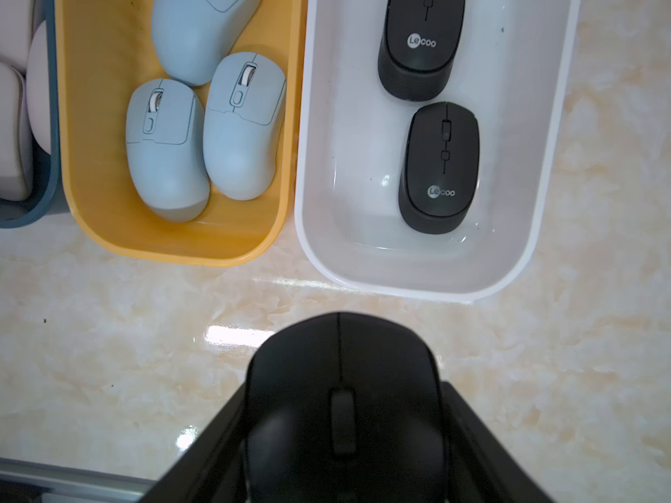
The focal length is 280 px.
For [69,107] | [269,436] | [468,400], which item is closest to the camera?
[269,436]

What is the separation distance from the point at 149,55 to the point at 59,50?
67 millimetres

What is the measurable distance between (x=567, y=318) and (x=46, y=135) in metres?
0.483

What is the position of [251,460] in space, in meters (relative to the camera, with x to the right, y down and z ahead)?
(-0.021, 0.049, 0.074)

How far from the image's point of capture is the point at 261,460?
2.88 inches

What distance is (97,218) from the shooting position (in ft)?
0.706

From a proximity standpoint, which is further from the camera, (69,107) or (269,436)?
(69,107)

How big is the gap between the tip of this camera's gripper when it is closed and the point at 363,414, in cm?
2.3

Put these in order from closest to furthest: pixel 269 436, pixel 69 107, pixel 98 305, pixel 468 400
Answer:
1. pixel 269 436
2. pixel 69 107
3. pixel 468 400
4. pixel 98 305

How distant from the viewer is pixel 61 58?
192 mm

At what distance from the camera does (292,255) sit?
266 mm

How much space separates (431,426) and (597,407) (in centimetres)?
30.2

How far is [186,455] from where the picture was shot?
68 millimetres

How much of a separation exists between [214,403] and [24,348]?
20.6 cm

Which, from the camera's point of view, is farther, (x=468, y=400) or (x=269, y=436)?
(x=468, y=400)

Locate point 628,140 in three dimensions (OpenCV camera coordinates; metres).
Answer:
(0.247, -0.087, 0.221)

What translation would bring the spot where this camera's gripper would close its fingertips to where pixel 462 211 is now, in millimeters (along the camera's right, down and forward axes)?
(95, -77, 118)

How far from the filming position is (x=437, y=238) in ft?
0.812

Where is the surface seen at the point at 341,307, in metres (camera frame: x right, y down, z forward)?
(0.006, 0.049, 0.270)

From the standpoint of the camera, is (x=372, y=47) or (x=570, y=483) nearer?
(x=372, y=47)

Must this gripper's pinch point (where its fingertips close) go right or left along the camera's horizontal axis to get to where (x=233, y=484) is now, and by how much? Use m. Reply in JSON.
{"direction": "left", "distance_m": 0.033}

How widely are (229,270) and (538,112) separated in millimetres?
274

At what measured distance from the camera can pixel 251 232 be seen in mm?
259

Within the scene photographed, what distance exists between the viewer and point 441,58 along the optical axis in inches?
7.79

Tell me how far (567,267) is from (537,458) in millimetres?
179

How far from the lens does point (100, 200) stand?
221 mm

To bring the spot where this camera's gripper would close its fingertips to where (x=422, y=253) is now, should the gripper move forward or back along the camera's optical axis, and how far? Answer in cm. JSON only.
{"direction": "forward", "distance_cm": 15.2}
